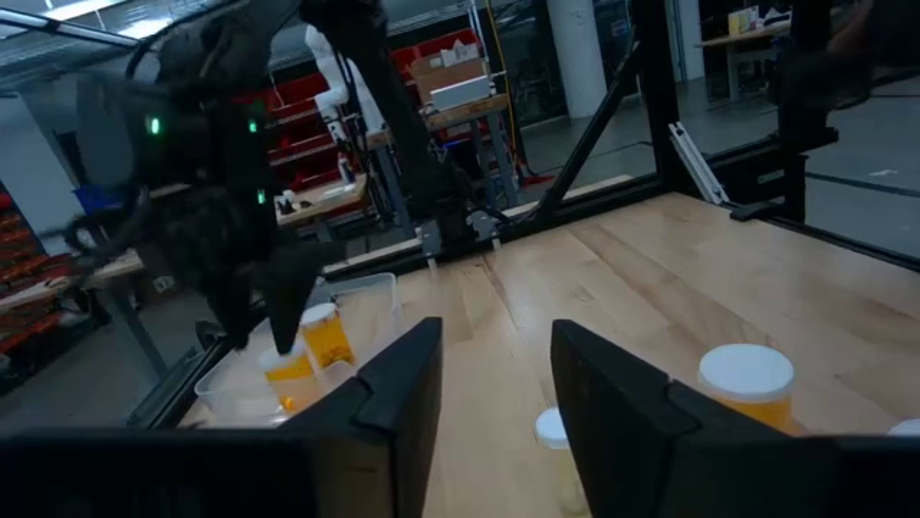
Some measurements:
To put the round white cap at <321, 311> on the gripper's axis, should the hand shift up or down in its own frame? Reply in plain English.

In the tool frame, the vertical direction toward the round white cap at <321, 311> is down.

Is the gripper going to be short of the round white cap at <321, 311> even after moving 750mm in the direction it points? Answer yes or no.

No

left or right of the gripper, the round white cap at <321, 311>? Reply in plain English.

For alignment with the round white cap at <321, 311>, the direction of travel is left.

